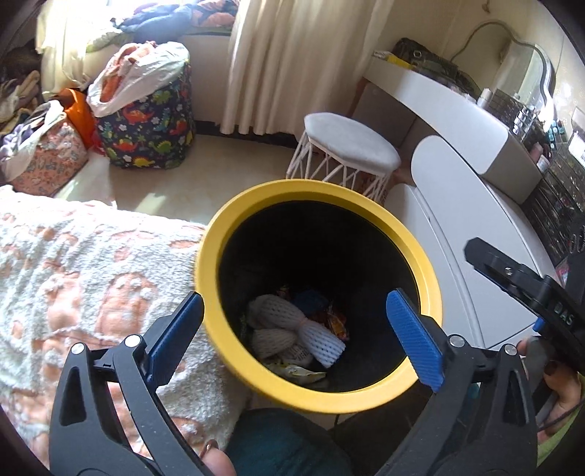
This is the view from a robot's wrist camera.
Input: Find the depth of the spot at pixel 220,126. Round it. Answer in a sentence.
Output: The camera is separated from the spot at pixel 220,126 by 106 centimetres.
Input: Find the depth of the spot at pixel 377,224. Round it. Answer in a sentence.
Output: The camera is separated from the spot at pixel 377,224 by 30 centimetres.
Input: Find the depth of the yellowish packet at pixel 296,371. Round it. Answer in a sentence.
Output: The camera is separated from the yellowish packet at pixel 296,371 by 28 centimetres.
